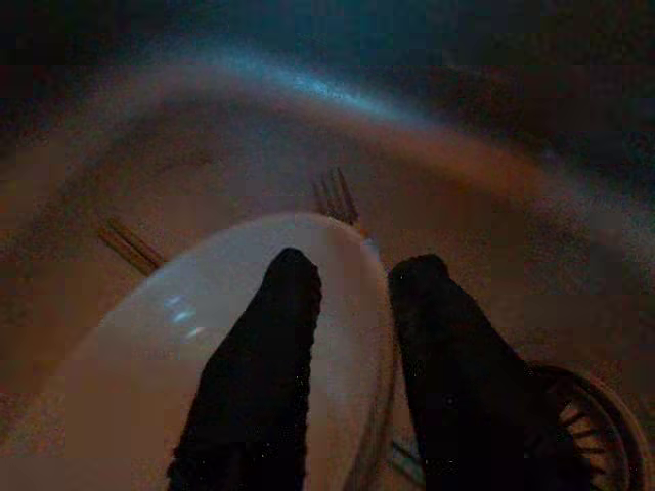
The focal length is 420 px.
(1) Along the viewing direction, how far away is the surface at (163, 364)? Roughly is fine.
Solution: ~18 centimeters.
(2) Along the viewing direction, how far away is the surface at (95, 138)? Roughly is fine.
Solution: ~25 centimeters.
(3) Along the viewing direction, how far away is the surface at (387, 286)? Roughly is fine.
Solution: ~10 centimeters.
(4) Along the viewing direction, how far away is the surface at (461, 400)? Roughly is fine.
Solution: ~6 centimeters.
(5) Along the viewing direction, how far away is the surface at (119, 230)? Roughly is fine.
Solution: ~23 centimeters.
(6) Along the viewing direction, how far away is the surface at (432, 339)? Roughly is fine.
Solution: ~7 centimeters.
